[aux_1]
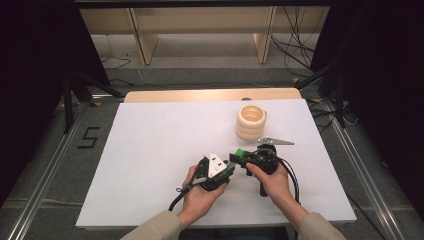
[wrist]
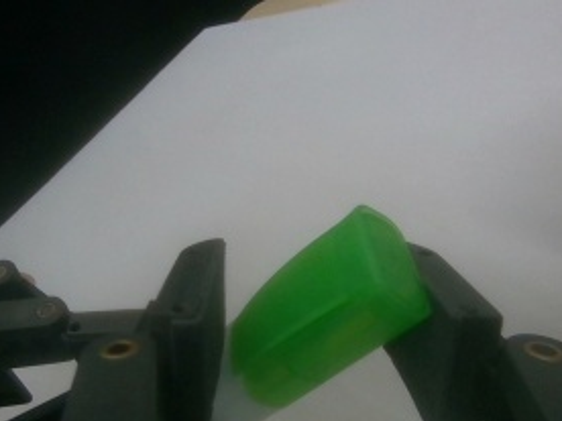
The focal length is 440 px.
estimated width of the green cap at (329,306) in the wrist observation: 1 inch.
